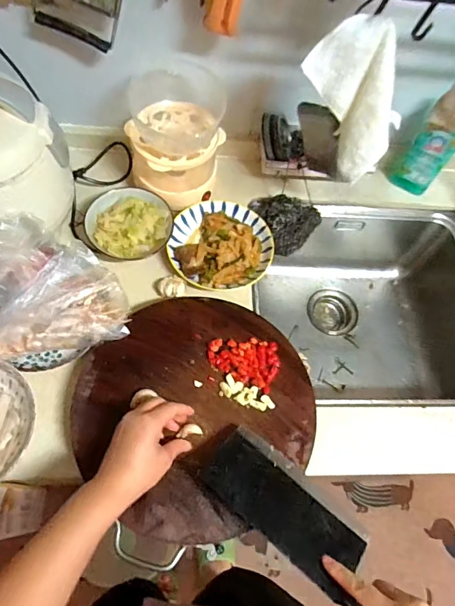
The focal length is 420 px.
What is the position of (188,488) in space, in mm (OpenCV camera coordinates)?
(-48, 227, 513)

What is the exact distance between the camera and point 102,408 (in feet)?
1.821

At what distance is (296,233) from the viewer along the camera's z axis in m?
0.757

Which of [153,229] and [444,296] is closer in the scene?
[153,229]

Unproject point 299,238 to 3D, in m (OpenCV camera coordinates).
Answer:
(0.130, -0.117, 0.759)

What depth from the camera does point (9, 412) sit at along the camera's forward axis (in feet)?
1.809

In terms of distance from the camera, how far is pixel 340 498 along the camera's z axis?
4.170 ft

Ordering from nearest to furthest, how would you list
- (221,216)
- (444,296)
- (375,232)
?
(221,216) < (444,296) < (375,232)

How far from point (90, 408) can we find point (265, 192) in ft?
1.591

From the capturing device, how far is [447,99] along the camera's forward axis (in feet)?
1.848

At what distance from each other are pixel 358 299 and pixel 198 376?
50.4cm

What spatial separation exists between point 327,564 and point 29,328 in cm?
45.7

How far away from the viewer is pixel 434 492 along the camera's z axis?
131.3 cm

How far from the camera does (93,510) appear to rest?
0.421 metres

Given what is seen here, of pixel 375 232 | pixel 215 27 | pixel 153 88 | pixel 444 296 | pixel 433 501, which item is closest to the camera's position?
pixel 215 27

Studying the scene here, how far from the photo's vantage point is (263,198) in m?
0.770

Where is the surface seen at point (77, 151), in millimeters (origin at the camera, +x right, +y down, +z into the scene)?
(-284, -287, 796)

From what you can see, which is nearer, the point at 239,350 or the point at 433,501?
the point at 239,350

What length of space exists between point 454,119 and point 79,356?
61.3 cm

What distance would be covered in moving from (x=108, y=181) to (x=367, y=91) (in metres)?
0.468

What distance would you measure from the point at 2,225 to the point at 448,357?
0.794 metres

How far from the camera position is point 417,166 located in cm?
77.9

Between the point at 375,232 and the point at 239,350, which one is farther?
the point at 375,232
